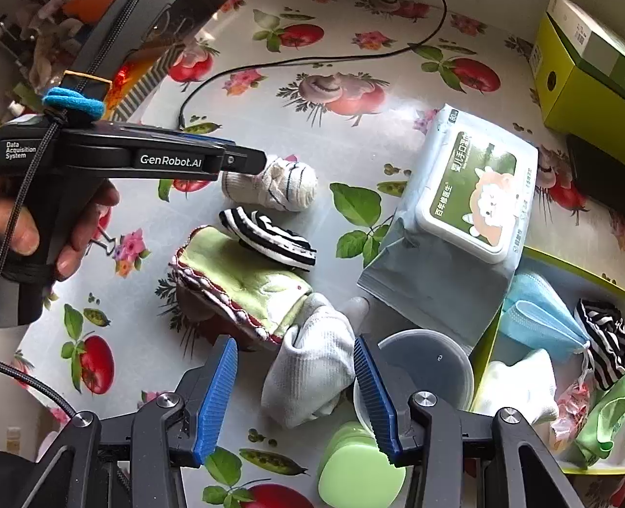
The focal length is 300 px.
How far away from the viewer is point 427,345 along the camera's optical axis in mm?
153

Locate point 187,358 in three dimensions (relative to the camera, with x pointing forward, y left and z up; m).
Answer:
(0.237, 0.110, -0.092)

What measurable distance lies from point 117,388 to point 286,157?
296 mm

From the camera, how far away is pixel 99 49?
0.08 m

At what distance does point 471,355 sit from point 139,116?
518mm

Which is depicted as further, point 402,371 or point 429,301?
point 429,301

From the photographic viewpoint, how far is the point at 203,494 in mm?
192

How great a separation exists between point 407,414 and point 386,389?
0.01m

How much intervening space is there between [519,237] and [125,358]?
0.35 meters

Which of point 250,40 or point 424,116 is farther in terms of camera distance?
point 250,40

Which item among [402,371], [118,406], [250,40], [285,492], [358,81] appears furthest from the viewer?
[250,40]

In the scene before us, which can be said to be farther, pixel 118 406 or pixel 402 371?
pixel 118 406

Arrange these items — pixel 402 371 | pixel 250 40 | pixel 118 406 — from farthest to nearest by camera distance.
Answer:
pixel 250 40 → pixel 118 406 → pixel 402 371

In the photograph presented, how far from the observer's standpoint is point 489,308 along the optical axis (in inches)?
6.48

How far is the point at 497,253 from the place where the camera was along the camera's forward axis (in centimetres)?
15.3

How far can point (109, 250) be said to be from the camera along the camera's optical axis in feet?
0.96

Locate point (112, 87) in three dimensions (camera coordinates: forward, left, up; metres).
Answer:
(0.418, 0.380, 0.332)

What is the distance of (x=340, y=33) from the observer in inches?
13.38

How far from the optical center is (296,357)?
16.7cm

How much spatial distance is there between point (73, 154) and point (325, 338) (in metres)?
0.17

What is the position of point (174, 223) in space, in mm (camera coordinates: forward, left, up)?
(284, 142, 32)

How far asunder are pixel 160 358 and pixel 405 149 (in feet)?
0.99

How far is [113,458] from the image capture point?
55 mm
